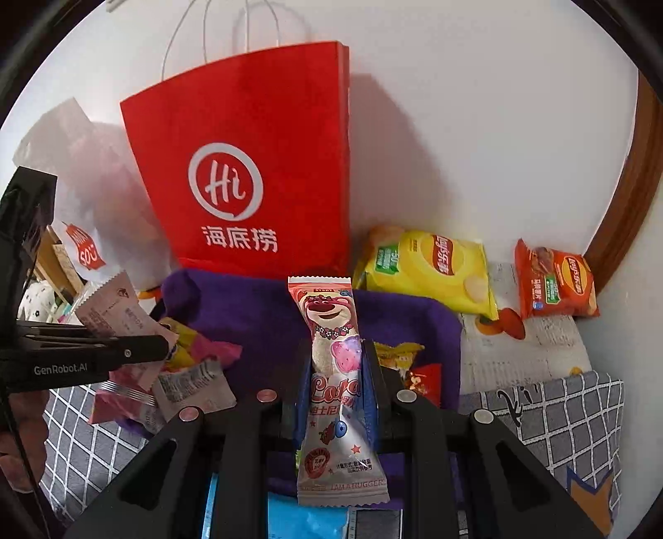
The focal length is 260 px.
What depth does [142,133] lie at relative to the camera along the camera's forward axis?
0.166 m

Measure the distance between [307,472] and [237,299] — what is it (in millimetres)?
255

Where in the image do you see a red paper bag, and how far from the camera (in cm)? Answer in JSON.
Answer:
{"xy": [249, 166], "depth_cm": 19.4}

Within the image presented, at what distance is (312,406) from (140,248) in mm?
332

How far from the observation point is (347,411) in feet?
0.293

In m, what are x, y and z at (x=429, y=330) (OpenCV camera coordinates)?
(0.096, 0.050, 0.249)

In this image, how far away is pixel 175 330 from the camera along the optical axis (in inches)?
7.79

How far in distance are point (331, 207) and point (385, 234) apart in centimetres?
12.9

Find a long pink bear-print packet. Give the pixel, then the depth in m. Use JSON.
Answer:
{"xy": [330, 319], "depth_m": 0.123}

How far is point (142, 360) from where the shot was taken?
13.2 centimetres

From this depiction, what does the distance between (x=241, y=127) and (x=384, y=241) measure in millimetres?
211

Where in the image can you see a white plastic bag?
[83,187]

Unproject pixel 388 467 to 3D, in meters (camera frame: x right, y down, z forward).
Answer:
(0.043, 0.153, 0.169)

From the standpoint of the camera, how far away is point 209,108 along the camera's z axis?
154 mm

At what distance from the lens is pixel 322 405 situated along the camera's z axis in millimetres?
91

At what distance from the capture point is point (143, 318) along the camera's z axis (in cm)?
14.8

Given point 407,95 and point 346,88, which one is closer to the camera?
point 346,88

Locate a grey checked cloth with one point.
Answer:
(560, 415)

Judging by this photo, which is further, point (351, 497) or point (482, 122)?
point (482, 122)

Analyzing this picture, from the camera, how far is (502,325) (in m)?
0.280

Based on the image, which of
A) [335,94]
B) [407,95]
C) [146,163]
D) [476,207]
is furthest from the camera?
[476,207]
